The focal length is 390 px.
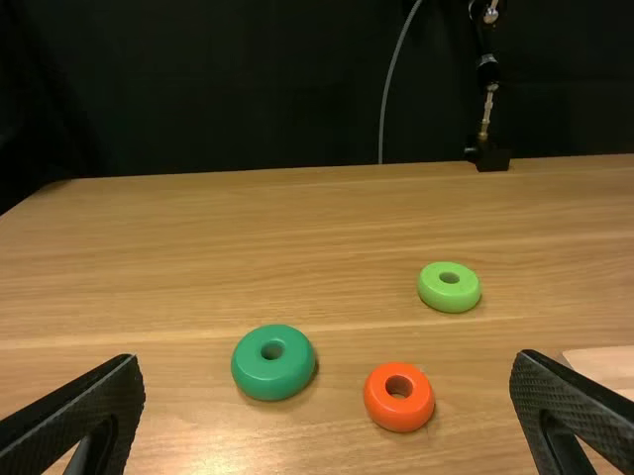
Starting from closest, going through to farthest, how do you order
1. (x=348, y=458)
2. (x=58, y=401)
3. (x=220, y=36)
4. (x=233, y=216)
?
(x=58, y=401)
(x=348, y=458)
(x=233, y=216)
(x=220, y=36)

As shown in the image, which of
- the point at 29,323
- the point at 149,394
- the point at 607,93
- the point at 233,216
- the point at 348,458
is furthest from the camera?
the point at 607,93

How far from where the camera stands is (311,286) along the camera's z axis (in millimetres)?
357

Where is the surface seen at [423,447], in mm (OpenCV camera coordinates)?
(60, 124, 224)

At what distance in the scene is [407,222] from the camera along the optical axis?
0.454 metres

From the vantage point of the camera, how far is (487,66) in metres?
0.561

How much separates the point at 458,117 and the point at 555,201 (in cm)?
26.4

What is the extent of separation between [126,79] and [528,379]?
2.395ft

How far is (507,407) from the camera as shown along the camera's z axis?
24.4cm

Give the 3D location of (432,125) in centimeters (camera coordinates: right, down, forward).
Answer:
(20.1, -19.8, 69.1)

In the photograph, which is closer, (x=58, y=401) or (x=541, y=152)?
(x=58, y=401)

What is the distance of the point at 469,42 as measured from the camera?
62.1cm

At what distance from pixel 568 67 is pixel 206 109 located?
0.641m

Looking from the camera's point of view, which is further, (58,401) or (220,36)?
(220,36)

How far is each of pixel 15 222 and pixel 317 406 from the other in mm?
471

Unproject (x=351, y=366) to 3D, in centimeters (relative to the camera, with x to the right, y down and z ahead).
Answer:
(2.2, 9.4, 27.8)

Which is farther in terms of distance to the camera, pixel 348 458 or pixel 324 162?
pixel 324 162

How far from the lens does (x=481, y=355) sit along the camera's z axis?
28.1 centimetres

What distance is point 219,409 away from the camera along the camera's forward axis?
9.87 inches

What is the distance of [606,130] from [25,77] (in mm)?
1017

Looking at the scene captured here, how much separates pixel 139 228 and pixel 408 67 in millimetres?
487

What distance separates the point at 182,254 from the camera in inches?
16.19

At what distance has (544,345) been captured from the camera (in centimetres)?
28.7
